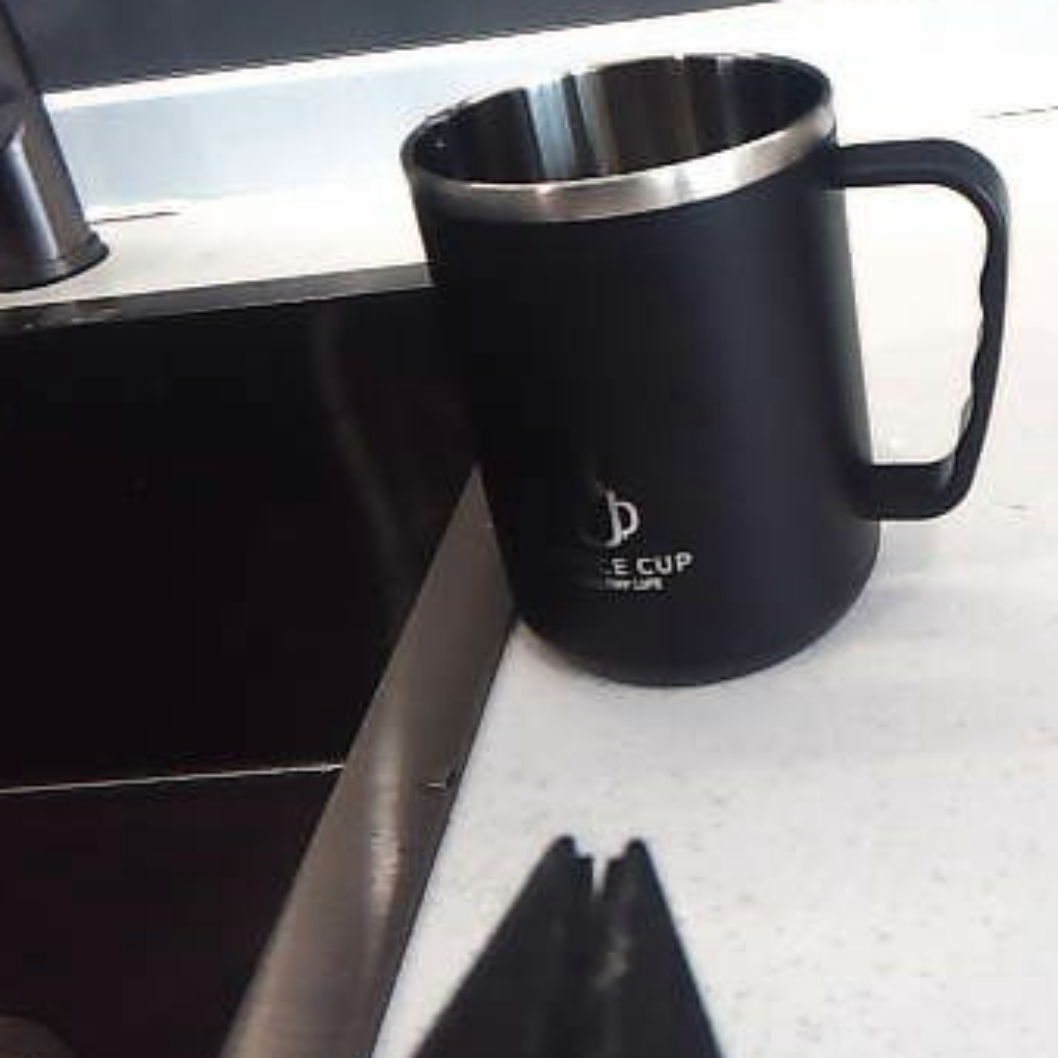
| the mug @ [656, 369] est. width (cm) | 11 |
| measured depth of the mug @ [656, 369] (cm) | 25 |
